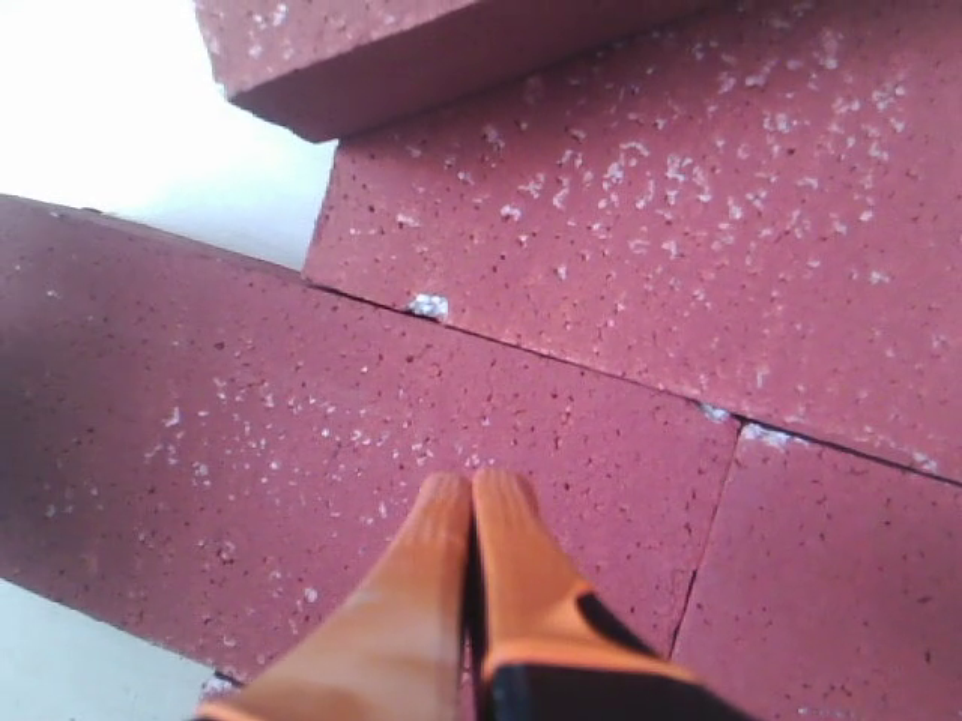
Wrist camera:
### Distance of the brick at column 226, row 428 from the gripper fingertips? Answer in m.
around 0.123 m

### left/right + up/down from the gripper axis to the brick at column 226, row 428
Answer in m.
left by 0.073 m, down by 0.032 m

